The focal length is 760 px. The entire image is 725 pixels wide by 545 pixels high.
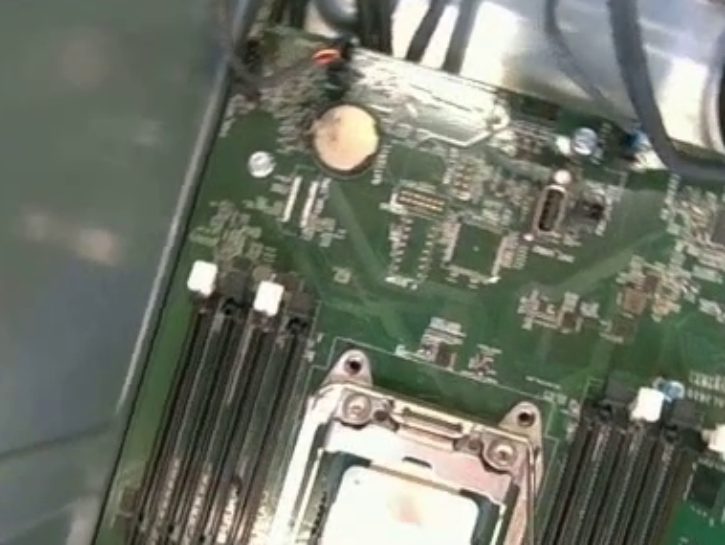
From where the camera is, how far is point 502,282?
238mm

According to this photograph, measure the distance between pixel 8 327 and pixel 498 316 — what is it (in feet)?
0.468

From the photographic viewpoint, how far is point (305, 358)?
0.237 m

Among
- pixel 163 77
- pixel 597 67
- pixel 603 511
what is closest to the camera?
pixel 163 77

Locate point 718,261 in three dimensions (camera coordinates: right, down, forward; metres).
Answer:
(0.110, -0.003, 0.237)

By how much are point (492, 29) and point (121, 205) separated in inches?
5.48

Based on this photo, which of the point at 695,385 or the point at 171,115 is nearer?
the point at 171,115

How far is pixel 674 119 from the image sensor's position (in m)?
0.255

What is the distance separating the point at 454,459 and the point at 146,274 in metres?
0.107

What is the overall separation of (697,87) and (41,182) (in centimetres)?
20.7

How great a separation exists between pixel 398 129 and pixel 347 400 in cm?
8.6

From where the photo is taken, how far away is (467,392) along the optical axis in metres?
0.235

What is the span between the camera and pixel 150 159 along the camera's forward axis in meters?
0.203

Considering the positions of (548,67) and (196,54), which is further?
(548,67)

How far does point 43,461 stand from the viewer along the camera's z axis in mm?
184

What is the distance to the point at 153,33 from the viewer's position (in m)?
0.183

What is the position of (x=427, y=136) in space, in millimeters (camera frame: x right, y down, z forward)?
(20, -42, 243)

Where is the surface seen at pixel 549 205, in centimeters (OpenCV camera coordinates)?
(5.5, -1.9, 22.8)

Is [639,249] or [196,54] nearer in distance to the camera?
[196,54]

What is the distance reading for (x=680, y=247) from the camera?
0.238 metres

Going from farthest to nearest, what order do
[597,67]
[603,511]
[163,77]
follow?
[597,67] > [603,511] > [163,77]

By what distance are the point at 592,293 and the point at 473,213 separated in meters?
0.044

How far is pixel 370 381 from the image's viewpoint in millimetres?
235
